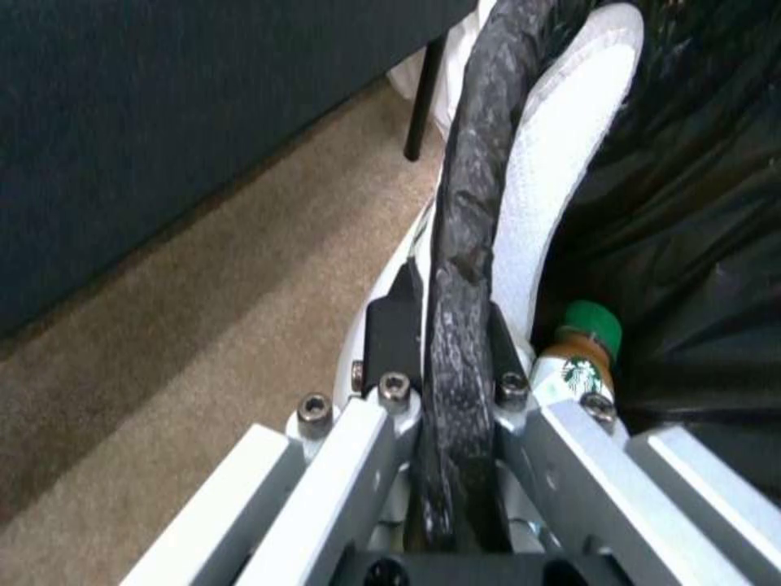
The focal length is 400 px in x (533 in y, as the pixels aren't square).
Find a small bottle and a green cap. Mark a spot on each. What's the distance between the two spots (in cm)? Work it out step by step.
Small bottle: pixel (582, 356), depth ~ 25.0 cm
Green cap: pixel (586, 318), depth ~ 26.6 cm
Gap across the image ~ 2.1 cm
Depth gap = 26.6 - 25.0 = 1.6 cm
Total distance = sqrt(gap across the image**2 + depth gap**2) = sqrt(2.1**2 + 1.6**2) = 2.6 cm
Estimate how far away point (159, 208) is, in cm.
27.7
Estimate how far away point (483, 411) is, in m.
0.09
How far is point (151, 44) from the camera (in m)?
0.21
